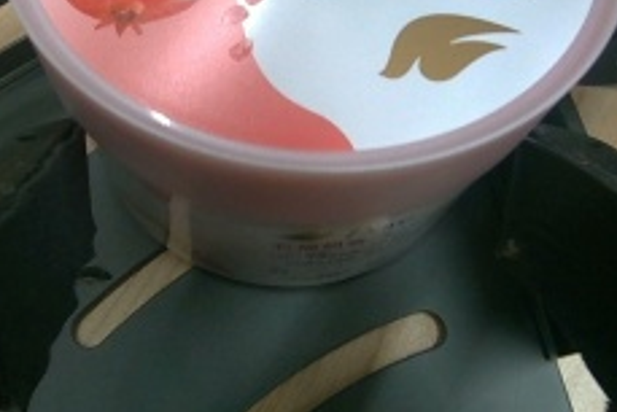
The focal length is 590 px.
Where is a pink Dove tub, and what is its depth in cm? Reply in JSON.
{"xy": [319, 17], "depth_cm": 7.0}
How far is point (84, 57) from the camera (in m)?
0.069
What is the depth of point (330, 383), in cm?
12.6
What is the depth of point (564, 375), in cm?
12.7
